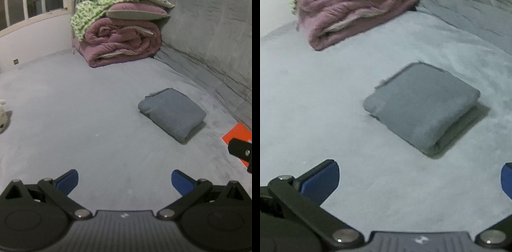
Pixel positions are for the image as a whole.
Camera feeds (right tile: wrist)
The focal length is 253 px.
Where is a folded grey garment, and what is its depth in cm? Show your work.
Pixel: (422, 106)
Edges: (398, 136), (449, 72)
Size in the image = sqrt((449 - 398)**2 + (136 - 72)**2) = 82 px
Physical size ~ 14.5 cm
Depth = focal length * physical size / size in the image = 253 * 14.5 / 82 = 44.7 cm
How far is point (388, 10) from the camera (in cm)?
87.1
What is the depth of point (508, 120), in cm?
39.8
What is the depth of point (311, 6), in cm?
78.5
